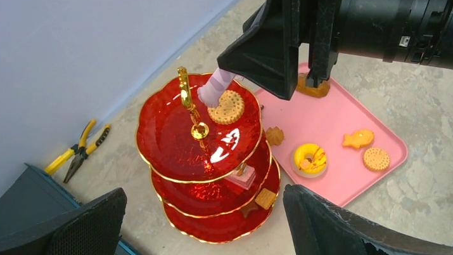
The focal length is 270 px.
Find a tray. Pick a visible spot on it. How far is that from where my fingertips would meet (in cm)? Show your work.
Where the fingertips would meet: at (208, 192), depth ≈ 14.8 cm
Tray: at (315, 120), depth ≈ 58.2 cm
Forward = object depth − fingertip depth = 58.2 − 14.8 = 43.4 cm
Right of the fingertips ≈ 20.5 cm
Down from the fingertips ≈ -7.9 cm
Straight-line distance = √(forward² + right² + down²) = √(43.4² + 20.5² + (-7.9)²) = 48.6 cm
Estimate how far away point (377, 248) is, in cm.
6.5
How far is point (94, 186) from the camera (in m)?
0.597
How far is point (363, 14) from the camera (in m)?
0.164
